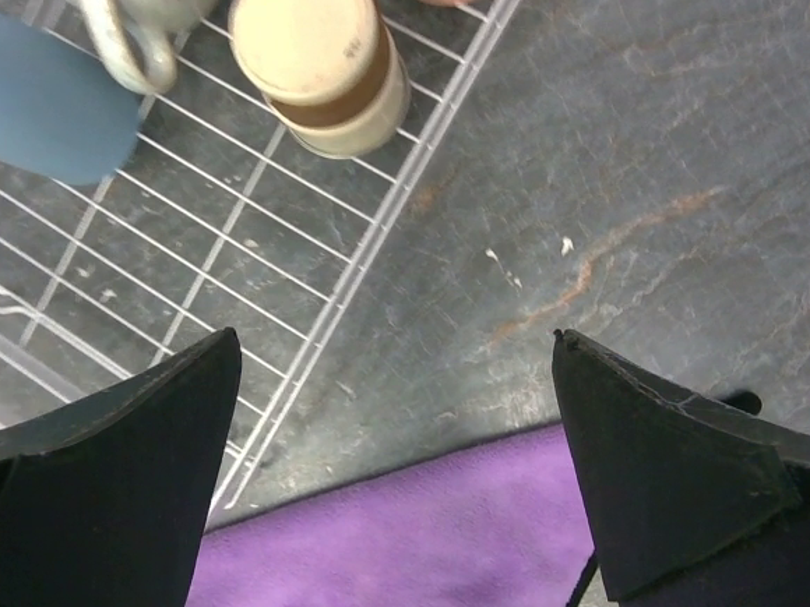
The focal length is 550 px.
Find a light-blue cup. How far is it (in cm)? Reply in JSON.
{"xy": [39, 106], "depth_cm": 26.5}
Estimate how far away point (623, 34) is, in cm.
34.2
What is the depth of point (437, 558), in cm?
34.7
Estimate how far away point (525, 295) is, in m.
0.350
